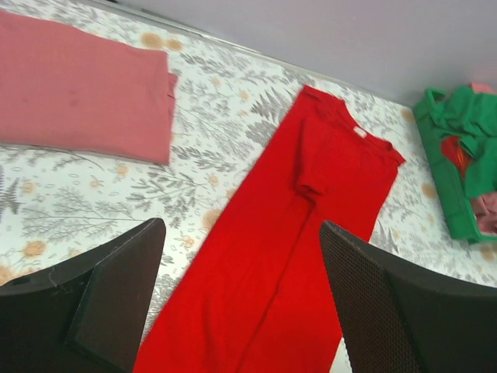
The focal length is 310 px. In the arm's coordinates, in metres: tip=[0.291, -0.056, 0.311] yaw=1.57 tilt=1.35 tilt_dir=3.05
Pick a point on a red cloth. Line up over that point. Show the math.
Red cloth: pixel (251, 307)
Going straight down, the gripper lands at: (158, 295)
Error right in the image ≈ 0.129 m
Error up in the image ≈ -0.010 m
Image right, in the arm's axes = (cos(yaw), sin(yaw)) = (cos(1.57), sin(1.57)) = (0.001, 1.000)
Image up, in the arm's axes = (-sin(yaw), cos(yaw)) = (-1.000, 0.001)
Move = error right · image right + error up · image up = 0.129 · (0.001, 1.000) + (-0.010) · (-1.000, 0.001) = (0.010, 0.129) m
New position = tip + move = (0.291, -0.056) + (0.010, 0.129) = (0.301, 0.073) m
Distance to move = √(0.010² + 0.129²) = 0.129 m
Lined up to begin with (within 0.02 m)? 0.129 ≥ 0.02, so no
